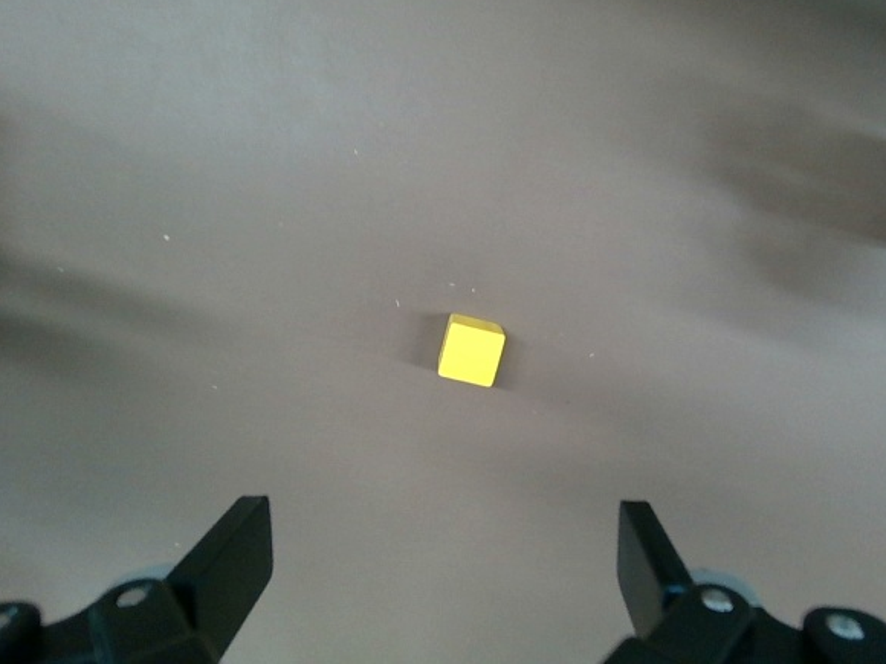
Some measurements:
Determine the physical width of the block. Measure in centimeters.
5.1

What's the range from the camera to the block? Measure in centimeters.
52.0

